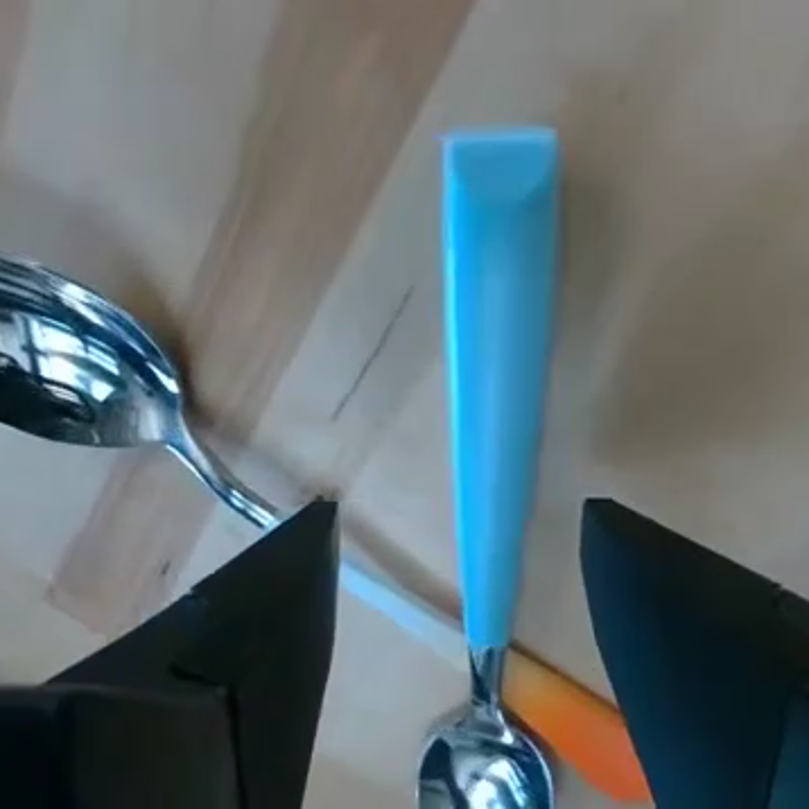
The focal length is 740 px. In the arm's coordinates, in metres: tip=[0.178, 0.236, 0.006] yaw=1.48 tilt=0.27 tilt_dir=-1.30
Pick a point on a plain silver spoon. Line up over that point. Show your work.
Plain silver spoon: at (12, 355)
Spot straight below the gripper: (474, 516)
Error right in the image ≈ -0.073 m
Error up in the image ≈ 0.022 m
Image right, in the arm's axes = (cos(yaw), sin(yaw)) = (cos(1.48), sin(1.48)) = (0.091, 0.996)
Image up, in the arm's axes = (-sin(yaw), cos(yaw)) = (-0.996, 0.091)
Move = error right × image right + error up × image up = -0.073 × (0.091, 0.996) + 0.022 × (-0.996, 0.091) = (-0.029, -0.071) m
Goal = tip + move = (0.178, 0.236) + (-0.029, -0.071) = (0.149, 0.165) m
Distance to move = √((-0.029)² + (-0.071)²) = 0.077 m
Lined up to begin with (within 0.02 m)? 0.077 ≥ 0.02, so no
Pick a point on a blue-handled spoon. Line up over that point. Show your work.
Blue-handled spoon: at (491, 403)
Spot straight below the gripper: (474, 516)
Error right in the image ≈ 0.001 m
Error up in the image ≈ 0.020 m
Image right, in the arm's axes = (cos(yaw), sin(yaw)) = (cos(1.48), sin(1.48)) = (0.091, 0.996)
Image up, in the arm's axes = (-sin(yaw), cos(yaw)) = (-0.996, 0.091)
Move = error right × image right + error up × image up = 0.001 × (0.091, 0.996) + 0.020 × (-0.996, 0.091) = (-0.020, 0.003) m
Goal = tip + move = (0.178, 0.236) + (-0.020, 0.003) = (0.158, 0.239) m
Distance to move = √((-0.020)² + 0.003²) = 0.02022 m
Lined up to begin with (within 0.02 m)? 0.02022 ≥ 0.02, so no
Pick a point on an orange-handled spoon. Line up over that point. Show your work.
Orange-handled spoon: at (590, 737)
Spot straight below the gripper: (474, 516)
Error right in the image ≈ 0.023 m
Error up in the image ≈ -0.052 m
Image right, in the arm's axes = (cos(yaw), sin(yaw)) = (cos(1.48), sin(1.48)) = (0.091, 0.996)
Image up, in the arm's axes = (-sin(yaw), cos(yaw)) = (-0.996, 0.091)
Move = error right × image right + error up × image up = 0.023 × (0.091, 0.996) + (-0.052) × (-0.996, 0.091) = (0.054, 0.018) m
Goal = tip + move = (0.178, 0.236) + (0.054, 0.018) = (0.232, 0.254) m
Distance to move = √(0.054² + 0.018²) = 0.057 m
Lined up to begin with (within 0.02 m)? 0.057 ≥ 0.02, so no
